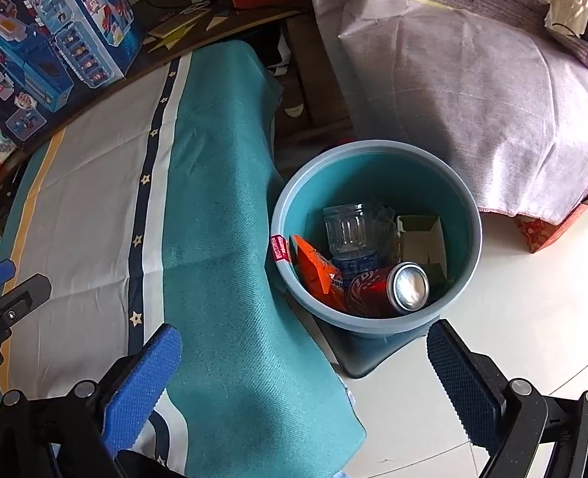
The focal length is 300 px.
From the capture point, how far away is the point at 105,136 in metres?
0.446

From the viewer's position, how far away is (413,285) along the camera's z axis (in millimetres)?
292

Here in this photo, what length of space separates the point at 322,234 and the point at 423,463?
0.574 m

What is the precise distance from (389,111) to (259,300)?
1.107ft

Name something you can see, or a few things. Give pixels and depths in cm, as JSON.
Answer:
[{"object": "red drink can", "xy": [385, 290], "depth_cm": 29.6}, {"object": "round teal plastic bin", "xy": [473, 239], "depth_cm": 28.2}]

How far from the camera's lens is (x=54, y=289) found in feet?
1.051

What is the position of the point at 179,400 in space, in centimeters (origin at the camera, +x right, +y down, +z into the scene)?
(-10.4, 14.4, 23.0)

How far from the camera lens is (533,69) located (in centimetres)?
29.1

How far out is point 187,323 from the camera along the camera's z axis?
0.844ft

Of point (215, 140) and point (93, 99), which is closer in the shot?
point (215, 140)

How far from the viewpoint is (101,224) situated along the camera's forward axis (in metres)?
0.344

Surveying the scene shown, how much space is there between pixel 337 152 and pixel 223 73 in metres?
0.241

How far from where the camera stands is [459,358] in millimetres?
79

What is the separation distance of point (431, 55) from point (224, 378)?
19.14 inches

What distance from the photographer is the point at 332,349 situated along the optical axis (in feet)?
1.941

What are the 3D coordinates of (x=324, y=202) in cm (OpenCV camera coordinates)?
(4.3, -5.3, 43.3)

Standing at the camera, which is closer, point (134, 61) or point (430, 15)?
point (430, 15)

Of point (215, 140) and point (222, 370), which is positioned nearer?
point (222, 370)
